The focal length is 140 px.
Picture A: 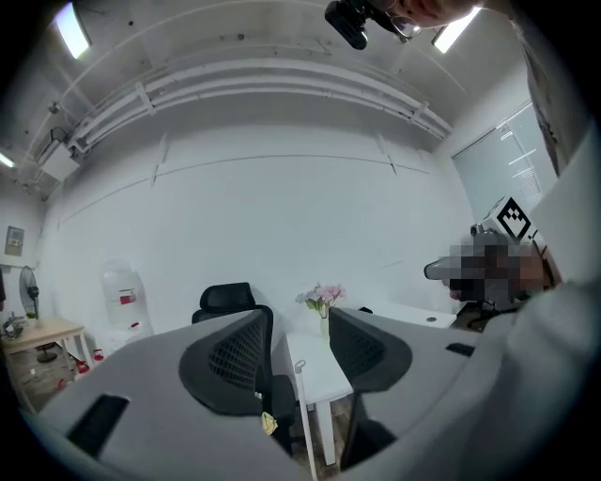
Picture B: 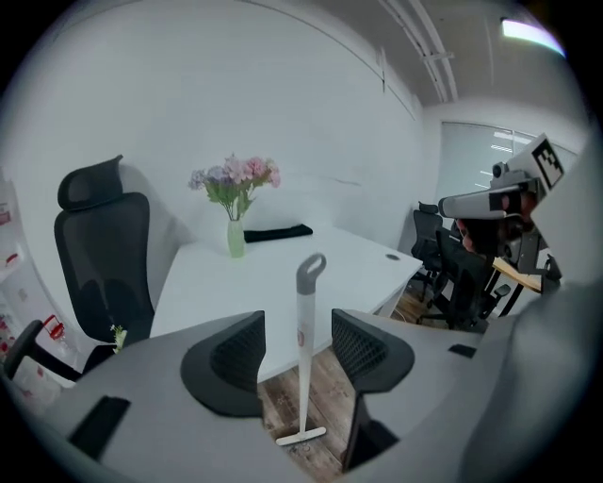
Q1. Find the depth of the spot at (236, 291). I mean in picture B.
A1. 318 mm.

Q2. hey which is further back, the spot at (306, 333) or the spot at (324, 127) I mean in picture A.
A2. Farther: the spot at (324, 127)

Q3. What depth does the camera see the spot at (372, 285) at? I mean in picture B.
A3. Roughly 374 mm from the viewpoint.

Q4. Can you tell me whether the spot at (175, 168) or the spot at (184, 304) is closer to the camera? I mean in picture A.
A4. The spot at (184, 304) is closest.

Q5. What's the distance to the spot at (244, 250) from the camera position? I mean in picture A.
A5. Somewhere near 935 mm.

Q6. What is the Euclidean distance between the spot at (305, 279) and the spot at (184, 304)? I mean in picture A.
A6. It's about 887 mm.

